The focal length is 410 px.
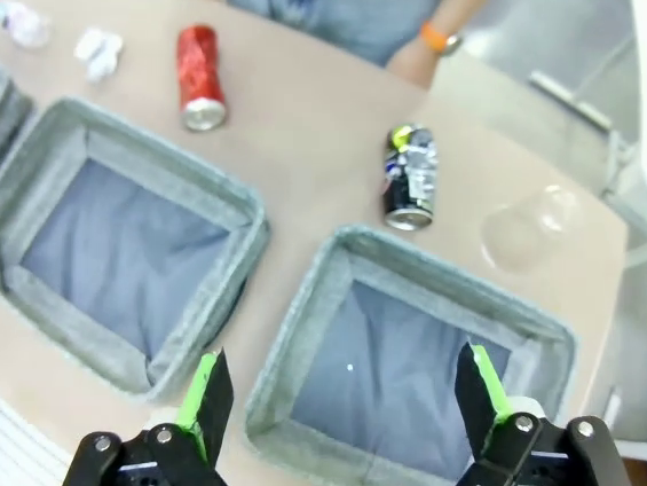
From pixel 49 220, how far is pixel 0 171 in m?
0.09

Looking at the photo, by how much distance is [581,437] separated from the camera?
8.9 centimetres

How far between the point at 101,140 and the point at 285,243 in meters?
0.26

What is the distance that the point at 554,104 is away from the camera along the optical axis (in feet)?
5.86

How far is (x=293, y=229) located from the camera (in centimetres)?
45.3

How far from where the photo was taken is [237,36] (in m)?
0.52

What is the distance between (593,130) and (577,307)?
1811mm

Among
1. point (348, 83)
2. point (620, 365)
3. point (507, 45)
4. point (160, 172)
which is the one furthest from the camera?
point (507, 45)

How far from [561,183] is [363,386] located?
38.3 cm

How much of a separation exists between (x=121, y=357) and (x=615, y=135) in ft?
7.52

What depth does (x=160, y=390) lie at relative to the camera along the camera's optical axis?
1.036ft

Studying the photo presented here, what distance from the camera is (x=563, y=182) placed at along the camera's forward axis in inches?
20.32

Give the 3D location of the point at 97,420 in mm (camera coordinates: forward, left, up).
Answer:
(374, 239, -188)

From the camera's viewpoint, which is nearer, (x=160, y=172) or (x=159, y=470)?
(x=159, y=470)

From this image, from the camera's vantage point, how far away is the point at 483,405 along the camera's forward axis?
0.12 metres

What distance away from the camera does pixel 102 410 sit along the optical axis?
0.38 meters

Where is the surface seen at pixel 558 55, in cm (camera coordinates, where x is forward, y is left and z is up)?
(172.7, -117.9, 93.8)

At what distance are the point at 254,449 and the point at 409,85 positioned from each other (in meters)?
0.46

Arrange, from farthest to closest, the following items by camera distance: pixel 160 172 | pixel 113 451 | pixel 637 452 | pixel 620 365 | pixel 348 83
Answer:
pixel 620 365 > pixel 637 452 > pixel 348 83 > pixel 160 172 > pixel 113 451

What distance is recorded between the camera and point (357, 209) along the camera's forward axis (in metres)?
0.47

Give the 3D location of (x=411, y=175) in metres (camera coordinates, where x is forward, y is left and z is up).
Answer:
(0.440, -0.094, 0.072)

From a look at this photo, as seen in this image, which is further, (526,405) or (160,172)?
(160,172)
